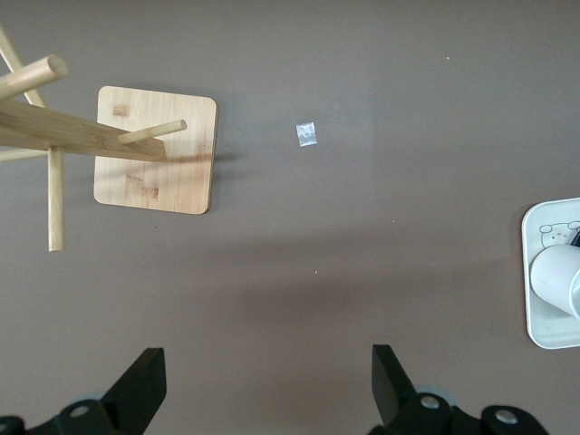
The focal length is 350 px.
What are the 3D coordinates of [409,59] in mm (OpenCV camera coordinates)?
(159, -222, 478)

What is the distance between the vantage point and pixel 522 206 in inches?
19.64

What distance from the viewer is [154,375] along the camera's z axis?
139 millimetres

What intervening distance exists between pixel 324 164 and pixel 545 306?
0.385 meters

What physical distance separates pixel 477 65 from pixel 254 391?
0.570 m

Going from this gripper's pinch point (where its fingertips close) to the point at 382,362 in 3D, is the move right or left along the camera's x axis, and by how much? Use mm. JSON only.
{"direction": "right", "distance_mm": 44}

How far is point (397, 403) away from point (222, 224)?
41.8cm

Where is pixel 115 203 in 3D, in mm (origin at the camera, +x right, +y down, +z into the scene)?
(-253, -26, 498)

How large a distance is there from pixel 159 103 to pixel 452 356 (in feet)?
1.841

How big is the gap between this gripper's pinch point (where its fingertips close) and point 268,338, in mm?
378

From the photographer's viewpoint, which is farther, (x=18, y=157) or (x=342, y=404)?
(x=342, y=404)

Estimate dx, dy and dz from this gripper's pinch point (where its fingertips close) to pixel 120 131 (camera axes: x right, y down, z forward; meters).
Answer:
(-0.165, -0.154, 0.192)

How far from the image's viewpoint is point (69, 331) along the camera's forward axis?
0.526 meters

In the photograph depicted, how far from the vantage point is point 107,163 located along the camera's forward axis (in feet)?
1.610

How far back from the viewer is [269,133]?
0.491 metres

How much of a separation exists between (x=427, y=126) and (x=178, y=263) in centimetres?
40.4

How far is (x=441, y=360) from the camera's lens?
20.71 inches

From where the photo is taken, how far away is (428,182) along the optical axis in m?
0.497

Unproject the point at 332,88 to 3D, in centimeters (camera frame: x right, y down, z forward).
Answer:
(5.4, -18.4, 48.3)

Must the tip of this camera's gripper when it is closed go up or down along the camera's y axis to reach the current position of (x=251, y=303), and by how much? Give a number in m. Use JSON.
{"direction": "down", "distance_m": 0.058}

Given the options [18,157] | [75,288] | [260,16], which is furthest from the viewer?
[75,288]

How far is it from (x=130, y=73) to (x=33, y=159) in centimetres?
18.8

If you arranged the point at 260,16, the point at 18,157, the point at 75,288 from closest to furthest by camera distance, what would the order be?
1. the point at 18,157
2. the point at 260,16
3. the point at 75,288

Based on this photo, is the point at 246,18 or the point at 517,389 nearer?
the point at 246,18

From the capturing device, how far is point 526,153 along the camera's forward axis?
0.491 meters

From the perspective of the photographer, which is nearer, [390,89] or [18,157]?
[18,157]

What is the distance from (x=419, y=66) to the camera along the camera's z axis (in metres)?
0.479
